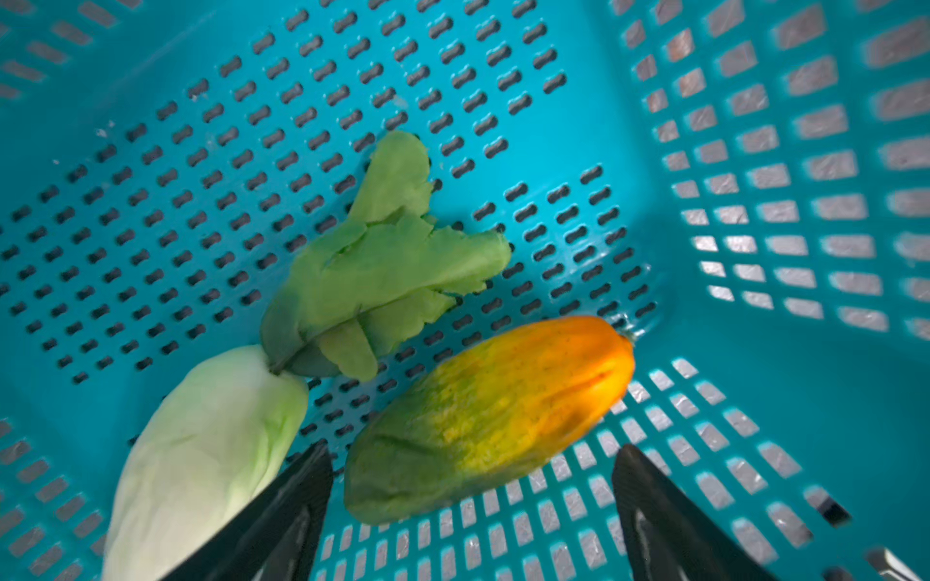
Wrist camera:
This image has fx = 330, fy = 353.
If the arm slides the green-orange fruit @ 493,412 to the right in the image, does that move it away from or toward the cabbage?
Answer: away from
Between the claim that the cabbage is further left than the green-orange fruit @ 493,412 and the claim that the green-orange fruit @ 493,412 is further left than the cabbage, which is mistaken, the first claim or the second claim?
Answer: the second claim
